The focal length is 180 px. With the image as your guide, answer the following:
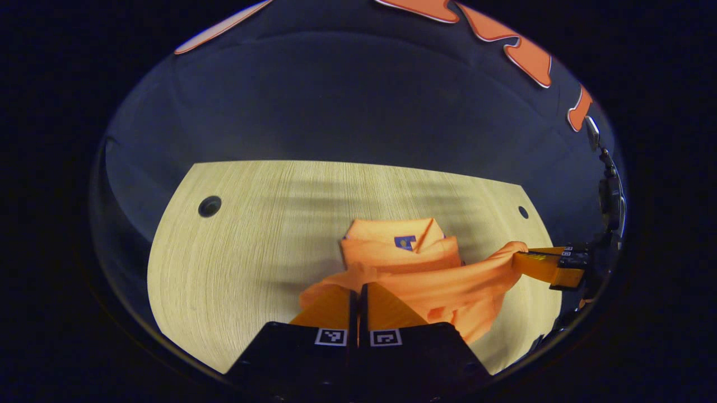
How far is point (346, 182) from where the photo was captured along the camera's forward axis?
386 mm

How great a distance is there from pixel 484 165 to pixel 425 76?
348 millimetres

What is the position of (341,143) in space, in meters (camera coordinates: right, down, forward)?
(-0.033, -0.140, 0.333)

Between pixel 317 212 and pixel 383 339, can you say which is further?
pixel 317 212

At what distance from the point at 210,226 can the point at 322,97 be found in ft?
1.148

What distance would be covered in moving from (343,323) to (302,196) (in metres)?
0.305

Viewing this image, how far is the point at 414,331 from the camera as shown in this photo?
63 mm

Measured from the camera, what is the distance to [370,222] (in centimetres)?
31.3

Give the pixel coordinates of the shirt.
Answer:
[448, 285]

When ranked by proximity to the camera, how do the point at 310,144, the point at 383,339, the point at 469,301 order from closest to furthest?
1. the point at 383,339
2. the point at 469,301
3. the point at 310,144

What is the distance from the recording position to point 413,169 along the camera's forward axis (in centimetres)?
44.1

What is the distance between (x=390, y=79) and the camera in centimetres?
20.9

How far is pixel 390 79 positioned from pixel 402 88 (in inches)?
1.10

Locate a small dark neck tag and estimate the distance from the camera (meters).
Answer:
(405, 242), 0.300 meters

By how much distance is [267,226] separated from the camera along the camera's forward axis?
296mm

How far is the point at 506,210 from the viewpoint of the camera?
40.1 centimetres

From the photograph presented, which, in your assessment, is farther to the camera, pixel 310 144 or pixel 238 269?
pixel 310 144

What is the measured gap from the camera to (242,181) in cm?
35.2

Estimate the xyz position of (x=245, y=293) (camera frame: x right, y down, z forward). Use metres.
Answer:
(-0.176, 0.153, 0.206)
